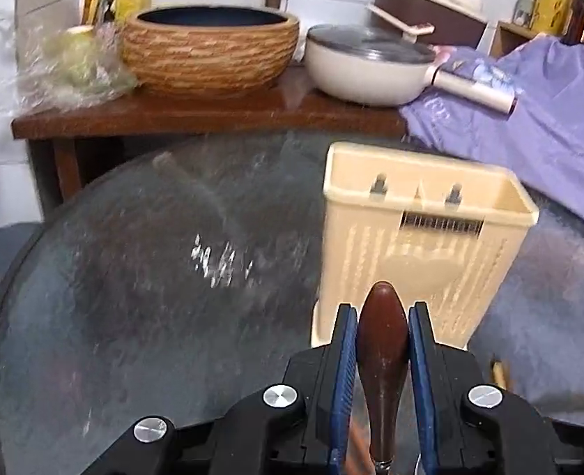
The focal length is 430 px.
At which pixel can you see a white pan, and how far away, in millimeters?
(369, 74), 764 millimeters

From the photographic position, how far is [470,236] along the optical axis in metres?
0.257

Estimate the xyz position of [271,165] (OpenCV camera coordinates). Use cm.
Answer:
(-3.1, -10.2, 60.8)

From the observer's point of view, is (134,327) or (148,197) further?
(148,197)

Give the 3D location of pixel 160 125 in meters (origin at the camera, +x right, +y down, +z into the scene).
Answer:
(-0.245, -0.194, 0.735)

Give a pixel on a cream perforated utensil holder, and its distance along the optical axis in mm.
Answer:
[421,252], 269 mm

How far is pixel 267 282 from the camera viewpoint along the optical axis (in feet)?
1.359

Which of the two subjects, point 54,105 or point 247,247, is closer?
point 247,247

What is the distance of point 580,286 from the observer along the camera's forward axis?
1.395 ft

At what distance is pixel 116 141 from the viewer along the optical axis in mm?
865

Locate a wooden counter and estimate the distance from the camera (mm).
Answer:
(205, 116), 735 mm

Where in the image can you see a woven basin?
(208,49)

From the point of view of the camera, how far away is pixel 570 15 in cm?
85.9

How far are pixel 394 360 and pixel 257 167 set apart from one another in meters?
0.515

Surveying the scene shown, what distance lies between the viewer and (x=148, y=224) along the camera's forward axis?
1.552ft

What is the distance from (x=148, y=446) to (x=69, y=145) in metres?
0.811

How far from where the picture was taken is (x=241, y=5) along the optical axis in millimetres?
964

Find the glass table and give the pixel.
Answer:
[142,293]

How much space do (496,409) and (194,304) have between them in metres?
0.340

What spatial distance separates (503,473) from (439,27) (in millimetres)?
1058

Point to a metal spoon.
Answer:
[382, 433]

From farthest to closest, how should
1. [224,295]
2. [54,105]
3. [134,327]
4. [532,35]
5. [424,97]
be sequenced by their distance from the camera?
[532,35] > [424,97] > [54,105] > [224,295] > [134,327]

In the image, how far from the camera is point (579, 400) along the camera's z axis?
298 mm
